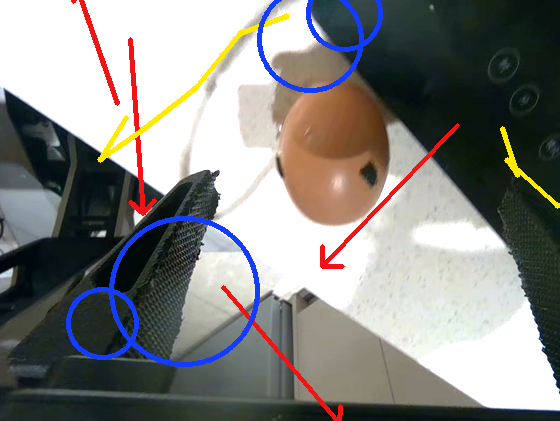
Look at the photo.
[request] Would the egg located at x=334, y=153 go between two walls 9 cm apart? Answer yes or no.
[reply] yes
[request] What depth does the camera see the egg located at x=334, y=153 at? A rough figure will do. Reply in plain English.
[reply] In camera coordinates, the egg located at x=334, y=153 has a depth of 13 cm.
